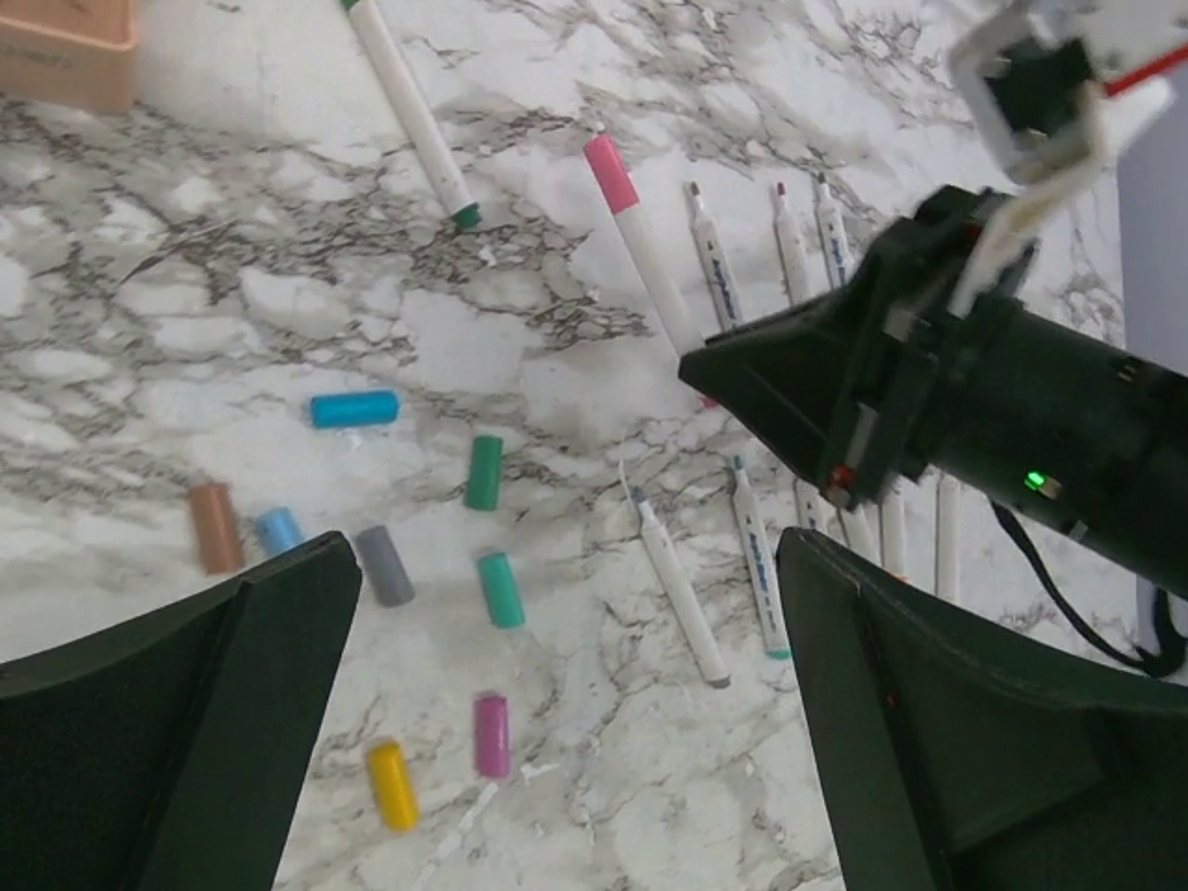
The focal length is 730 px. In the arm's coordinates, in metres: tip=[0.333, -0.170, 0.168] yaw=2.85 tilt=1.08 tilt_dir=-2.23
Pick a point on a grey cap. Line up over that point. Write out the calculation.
Grey cap: at (377, 552)
Spot straight below the gripper: (354, 538)
Error right in the picture ≈ 0.008 m
Error up in the picture ≈ -0.005 m
Picture right, in the arm's axes = (cos(yaw), sin(yaw)) = (cos(2.85), sin(2.85)) = (-0.958, 0.287)
Picture up, in the arm's axes = (-sin(yaw), cos(yaw)) = (-0.287, -0.958)
Move = error right × picture right + error up × picture up = 0.008 × (-0.958, 0.287) + (-0.005) × (-0.287, -0.958) = (-0.006, 0.007) m
Goal = tip + move = (0.333, -0.170) + (-0.006, 0.007) = (0.327, -0.163) m
Length of the move = √((-0.006)² + 0.007²) = 0.009 m
Lined up before moving (within 0.02 m)? 0.009 < 0.02, so yes
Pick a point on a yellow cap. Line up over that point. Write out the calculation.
Yellow cap: at (385, 760)
Spot straight below the gripper: (354, 538)
Error right in the picture ≈ 0.011 m
Error up in the picture ≈ -0.083 m
Picture right, in the arm's axes = (cos(yaw), sin(yaw)) = (cos(2.85), sin(2.85)) = (-0.958, 0.287)
Picture up, in the arm's axes = (-sin(yaw), cos(yaw)) = (-0.287, -0.958)
Move = error right × picture right + error up × picture up = 0.011 × (-0.958, 0.287) + (-0.083) × (-0.287, -0.958) = (0.013, 0.083) m
Goal = tip + move = (0.333, -0.170) + (0.013, 0.083) = (0.346, -0.087) m
Length of the move = √(0.013² + 0.083²) = 0.084 m
Lined up before moving (within 0.02 m)? 0.084 ≥ 0.02, so no
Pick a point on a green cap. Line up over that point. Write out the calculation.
Green cap: at (502, 589)
Spot straight below the gripper: (354, 538)
Error right in the picture ≈ 0.059 m
Error up in the picture ≈ -0.022 m
Picture right, in the arm's axes = (cos(yaw), sin(yaw)) = (cos(2.85), sin(2.85)) = (-0.958, 0.287)
Picture up, in the arm's axes = (-sin(yaw), cos(yaw)) = (-0.287, -0.958)
Move = error right × picture right + error up × picture up = 0.059 × (-0.958, 0.287) + (-0.022) × (-0.287, -0.958) = (-0.050, 0.038) m
Goal = tip + move = (0.333, -0.170) + (-0.050, 0.038) = (0.283, -0.132) m
Length of the move = √((-0.050)² + 0.038²) = 0.063 m
Lined up before moving (within 0.02 m)? 0.063 ≥ 0.02, so no
